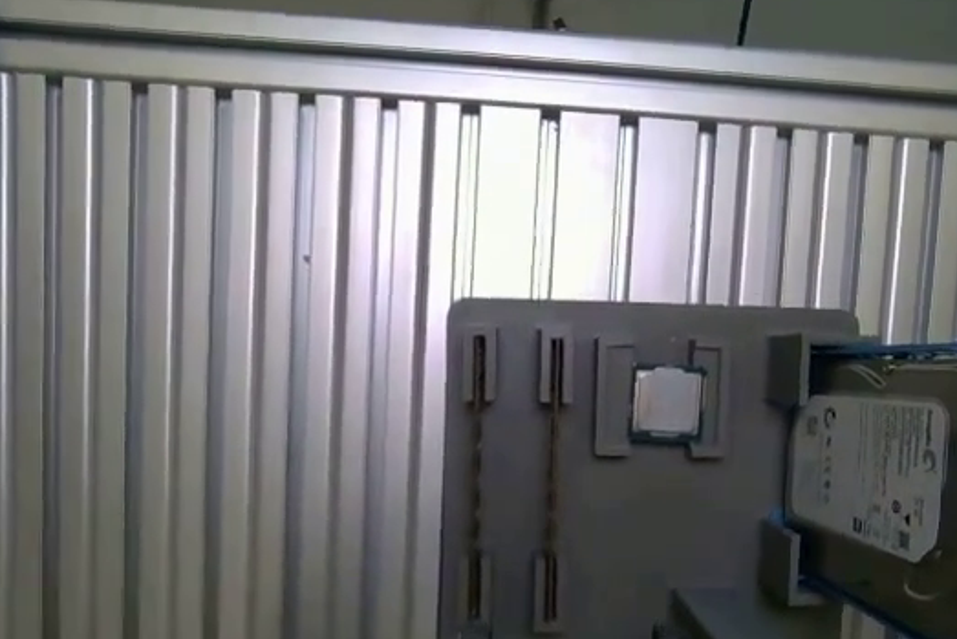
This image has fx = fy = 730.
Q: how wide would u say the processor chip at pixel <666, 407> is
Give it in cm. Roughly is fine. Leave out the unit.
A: 3
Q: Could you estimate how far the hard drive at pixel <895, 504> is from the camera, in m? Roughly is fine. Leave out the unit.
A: 0.27
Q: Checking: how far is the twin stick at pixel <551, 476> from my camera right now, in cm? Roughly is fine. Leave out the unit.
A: 36
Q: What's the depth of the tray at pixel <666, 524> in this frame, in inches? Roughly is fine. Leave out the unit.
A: 14
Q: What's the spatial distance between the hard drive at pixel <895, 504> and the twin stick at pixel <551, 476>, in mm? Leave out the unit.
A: 153
